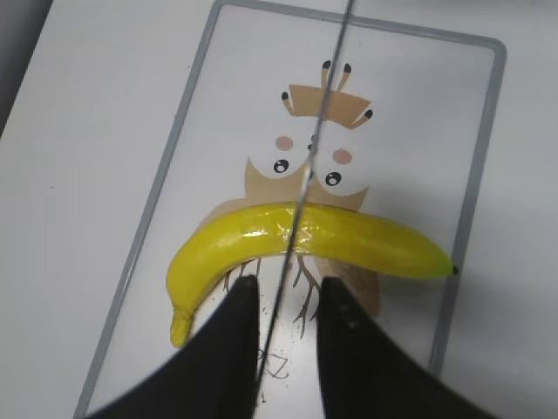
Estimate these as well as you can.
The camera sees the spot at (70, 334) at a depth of 31 cm.
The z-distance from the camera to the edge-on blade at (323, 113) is 30 cm.
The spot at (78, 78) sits 34 cm from the camera.
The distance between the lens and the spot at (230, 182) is 30 cm.
